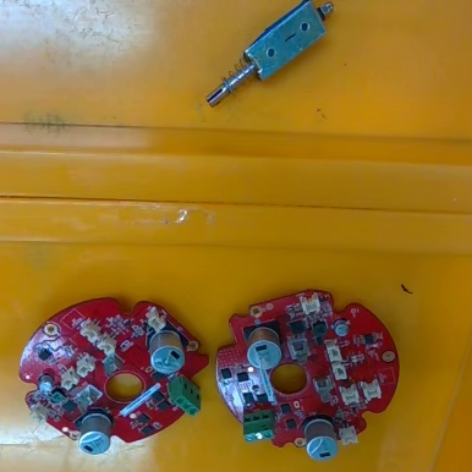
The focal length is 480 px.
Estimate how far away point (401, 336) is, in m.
0.250
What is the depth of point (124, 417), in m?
0.261
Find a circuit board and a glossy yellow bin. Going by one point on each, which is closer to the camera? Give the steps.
Circuit board: pixel (352, 362), depth ≈ 23.8 cm
Glossy yellow bin: pixel (48, 120), depth ≈ 20.7 cm
Depths: 20.7 < 23.8
Closer: glossy yellow bin
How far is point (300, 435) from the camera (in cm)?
26.5
